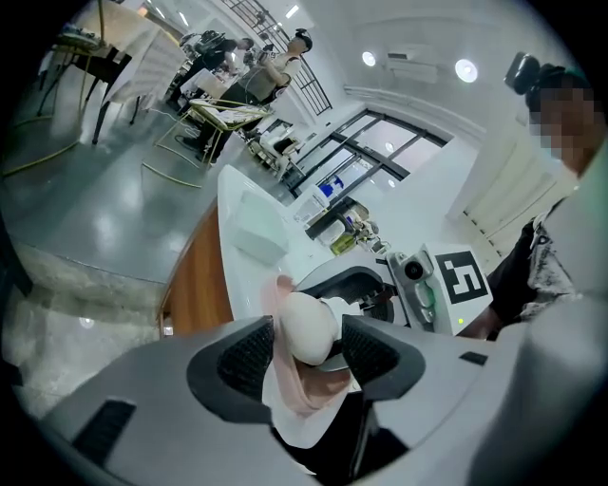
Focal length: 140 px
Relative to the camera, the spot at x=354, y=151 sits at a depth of 12.1ft.
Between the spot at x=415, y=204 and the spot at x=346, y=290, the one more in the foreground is the spot at x=346, y=290.
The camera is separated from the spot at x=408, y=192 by 8.4ft.
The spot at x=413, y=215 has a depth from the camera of 7.8ft.
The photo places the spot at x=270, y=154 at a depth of 12.4ft.
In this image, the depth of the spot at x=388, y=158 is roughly 10.4ft.
